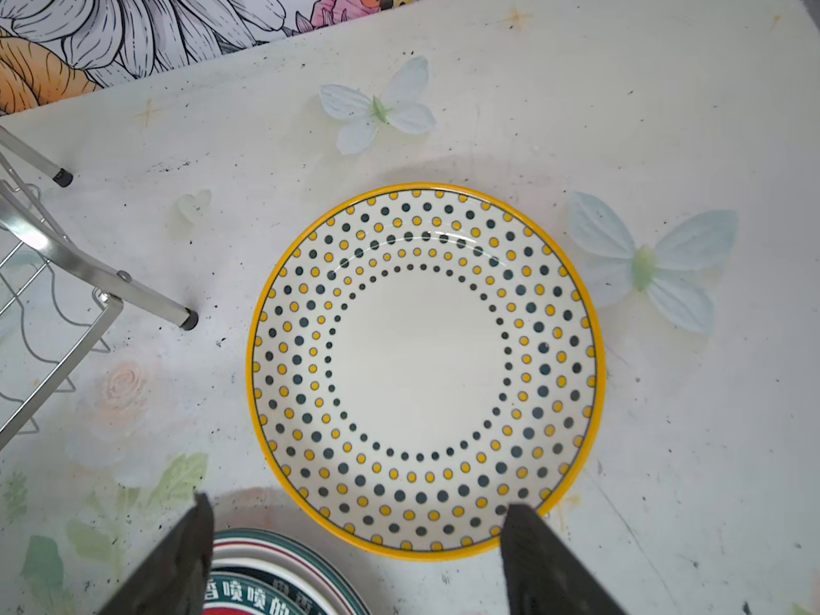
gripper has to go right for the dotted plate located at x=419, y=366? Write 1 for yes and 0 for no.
1
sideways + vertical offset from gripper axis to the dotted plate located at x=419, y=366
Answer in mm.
39 to the right, 92 down
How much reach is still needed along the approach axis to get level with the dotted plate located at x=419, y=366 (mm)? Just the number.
172
